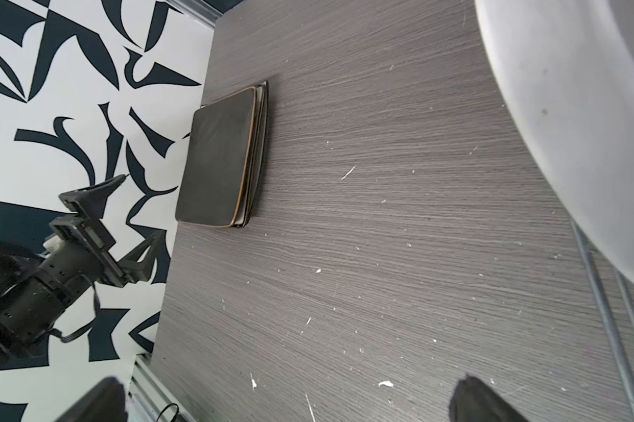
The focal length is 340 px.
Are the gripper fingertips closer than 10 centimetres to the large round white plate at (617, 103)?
no
